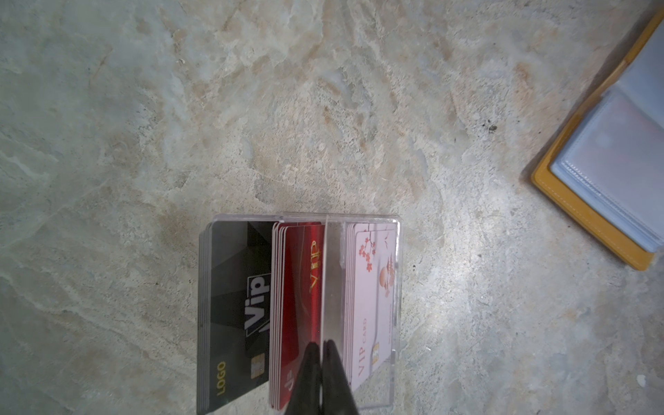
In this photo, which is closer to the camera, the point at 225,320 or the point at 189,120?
the point at 225,320

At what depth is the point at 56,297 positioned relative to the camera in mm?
183

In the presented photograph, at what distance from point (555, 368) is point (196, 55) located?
0.359 meters

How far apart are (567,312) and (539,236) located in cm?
6.0

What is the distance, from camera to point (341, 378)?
0.233 ft

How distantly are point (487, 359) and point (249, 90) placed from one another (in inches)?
10.62

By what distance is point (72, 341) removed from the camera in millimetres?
184

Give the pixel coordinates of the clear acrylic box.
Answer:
[380,393]

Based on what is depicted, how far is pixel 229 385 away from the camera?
118 millimetres

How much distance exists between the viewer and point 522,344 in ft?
0.593

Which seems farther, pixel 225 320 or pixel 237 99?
pixel 237 99

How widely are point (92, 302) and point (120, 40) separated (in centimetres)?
19.1

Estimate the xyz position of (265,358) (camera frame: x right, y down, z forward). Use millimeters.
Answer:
(-31, 73, 132)

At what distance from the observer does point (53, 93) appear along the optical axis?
0.179 metres

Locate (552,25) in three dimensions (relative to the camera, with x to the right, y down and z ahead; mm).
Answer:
(174, -137, 174)

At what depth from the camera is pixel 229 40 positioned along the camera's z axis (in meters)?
0.176

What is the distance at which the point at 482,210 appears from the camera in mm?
178
